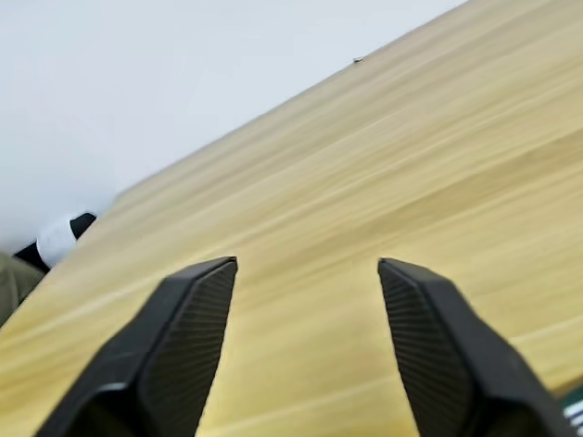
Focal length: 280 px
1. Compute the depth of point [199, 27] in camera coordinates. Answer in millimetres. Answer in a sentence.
Point [199, 27] is at a depth of 535 mm.
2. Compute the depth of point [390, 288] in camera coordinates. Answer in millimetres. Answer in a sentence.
Point [390, 288] is at a depth of 88 mm.
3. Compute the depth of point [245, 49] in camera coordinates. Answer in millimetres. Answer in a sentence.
Point [245, 49] is at a depth of 560 mm.
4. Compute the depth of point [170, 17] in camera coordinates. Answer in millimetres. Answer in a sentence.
Point [170, 17] is at a depth of 524 mm.
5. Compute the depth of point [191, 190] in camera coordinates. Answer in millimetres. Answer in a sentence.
Point [191, 190] is at a depth of 551 mm.
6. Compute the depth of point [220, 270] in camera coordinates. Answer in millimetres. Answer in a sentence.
Point [220, 270] is at a depth of 86 mm.
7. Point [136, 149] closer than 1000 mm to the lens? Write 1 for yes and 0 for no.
1
